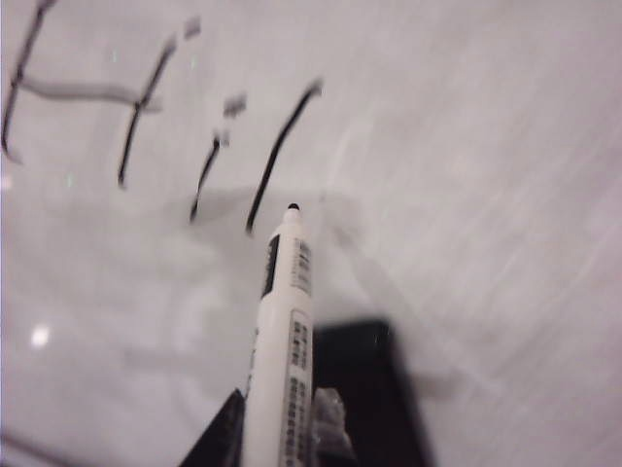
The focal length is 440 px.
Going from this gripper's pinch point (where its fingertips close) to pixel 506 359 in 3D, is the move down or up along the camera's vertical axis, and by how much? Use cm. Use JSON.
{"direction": "down", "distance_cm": 2.5}

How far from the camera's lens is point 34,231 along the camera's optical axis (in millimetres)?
232

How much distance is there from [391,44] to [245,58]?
57 mm

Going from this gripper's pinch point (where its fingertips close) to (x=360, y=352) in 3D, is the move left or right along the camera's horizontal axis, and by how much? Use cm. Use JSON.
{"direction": "right", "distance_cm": 2.9}

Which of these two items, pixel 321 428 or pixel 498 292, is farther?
pixel 498 292

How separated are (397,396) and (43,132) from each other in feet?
0.672

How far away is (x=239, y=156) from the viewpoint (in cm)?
19.4

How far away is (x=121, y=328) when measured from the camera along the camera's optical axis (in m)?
0.253

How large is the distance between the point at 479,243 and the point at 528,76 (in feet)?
0.228

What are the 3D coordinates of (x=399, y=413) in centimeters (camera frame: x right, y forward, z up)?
(4.0, 21.1, -8.6)

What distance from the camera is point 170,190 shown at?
0.207m

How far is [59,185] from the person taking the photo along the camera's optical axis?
21.6 cm

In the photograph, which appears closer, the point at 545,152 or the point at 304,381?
the point at 304,381

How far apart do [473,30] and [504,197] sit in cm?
6.6

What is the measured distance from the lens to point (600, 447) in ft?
0.758

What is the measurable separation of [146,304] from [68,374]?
89mm

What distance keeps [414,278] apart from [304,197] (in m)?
0.064

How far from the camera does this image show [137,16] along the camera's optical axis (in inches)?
6.93

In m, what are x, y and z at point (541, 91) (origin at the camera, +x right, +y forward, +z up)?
(0.083, 0.164, 0.052)

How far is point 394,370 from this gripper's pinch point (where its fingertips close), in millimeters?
119

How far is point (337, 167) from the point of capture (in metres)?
0.189

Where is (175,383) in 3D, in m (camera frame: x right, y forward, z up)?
(-0.085, 0.266, -0.091)

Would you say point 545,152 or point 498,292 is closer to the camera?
point 545,152

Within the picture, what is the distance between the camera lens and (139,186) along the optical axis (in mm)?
209

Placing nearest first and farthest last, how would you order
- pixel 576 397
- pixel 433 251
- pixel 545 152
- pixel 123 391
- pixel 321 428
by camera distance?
pixel 321 428, pixel 545 152, pixel 433 251, pixel 576 397, pixel 123 391

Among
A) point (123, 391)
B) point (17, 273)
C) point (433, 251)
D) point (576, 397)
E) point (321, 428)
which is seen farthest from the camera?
point (123, 391)

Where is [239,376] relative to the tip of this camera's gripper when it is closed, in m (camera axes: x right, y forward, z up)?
(-0.035, 0.158, -0.045)
